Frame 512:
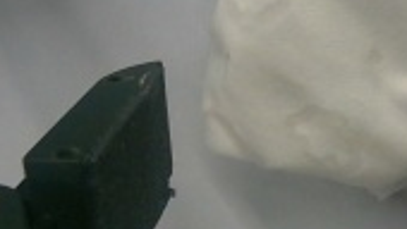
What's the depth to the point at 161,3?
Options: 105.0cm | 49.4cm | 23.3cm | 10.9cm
23.3cm
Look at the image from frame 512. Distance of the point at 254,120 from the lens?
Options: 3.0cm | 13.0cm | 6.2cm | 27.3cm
13.0cm
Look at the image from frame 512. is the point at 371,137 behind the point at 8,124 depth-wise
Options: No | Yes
No
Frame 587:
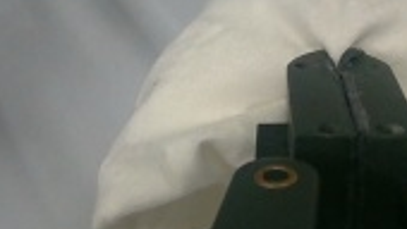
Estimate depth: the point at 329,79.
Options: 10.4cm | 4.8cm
10.4cm
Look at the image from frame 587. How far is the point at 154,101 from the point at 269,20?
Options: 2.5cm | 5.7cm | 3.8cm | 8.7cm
3.8cm
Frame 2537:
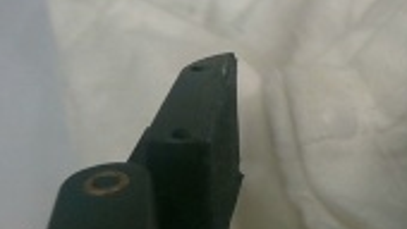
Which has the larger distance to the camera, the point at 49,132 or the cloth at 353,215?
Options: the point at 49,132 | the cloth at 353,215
the point at 49,132
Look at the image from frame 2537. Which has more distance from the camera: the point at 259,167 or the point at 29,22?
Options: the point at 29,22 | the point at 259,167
the point at 29,22
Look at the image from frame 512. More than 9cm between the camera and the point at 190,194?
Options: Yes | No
Yes
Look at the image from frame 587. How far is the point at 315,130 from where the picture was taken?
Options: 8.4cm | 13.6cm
8.4cm
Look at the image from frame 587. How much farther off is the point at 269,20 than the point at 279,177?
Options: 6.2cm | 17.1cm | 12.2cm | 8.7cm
6.2cm
